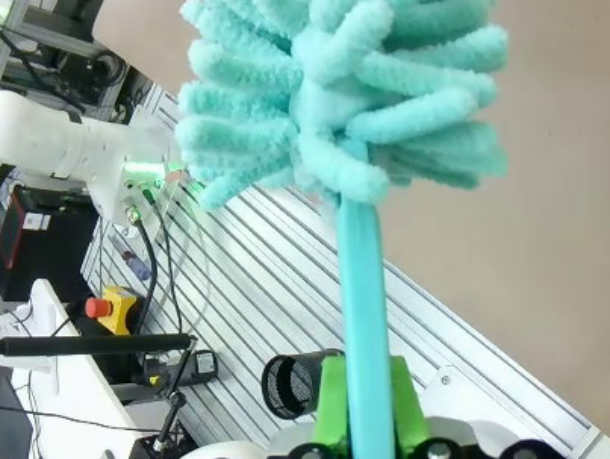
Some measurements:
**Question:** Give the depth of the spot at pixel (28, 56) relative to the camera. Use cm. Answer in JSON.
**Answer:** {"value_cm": 210.5}

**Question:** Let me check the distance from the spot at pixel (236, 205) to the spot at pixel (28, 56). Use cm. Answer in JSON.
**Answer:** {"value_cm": 181.6}

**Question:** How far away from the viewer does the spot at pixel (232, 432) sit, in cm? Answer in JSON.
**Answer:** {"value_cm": 82.2}

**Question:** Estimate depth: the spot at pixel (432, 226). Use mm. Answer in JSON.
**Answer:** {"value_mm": 487}

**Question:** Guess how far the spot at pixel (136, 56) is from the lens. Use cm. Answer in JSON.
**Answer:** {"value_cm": 85.5}

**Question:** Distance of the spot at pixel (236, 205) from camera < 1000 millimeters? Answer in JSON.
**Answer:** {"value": true}

